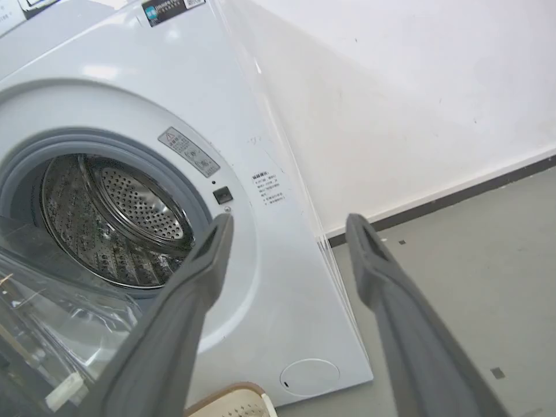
### Find the depth of the surface at [239, 366]. Report lengths in centimetres.
52.3

### Can you tell how far the surface at [488, 246] is from the camera? Report lengths in centimetres.
76.1

### From the viewpoint of this shot, is the surface at [536, 277] under 100 cm away?
Yes.

### What's the depth of the surface at [408, 191] in this frame? Report lengths in centimetres.
96.0

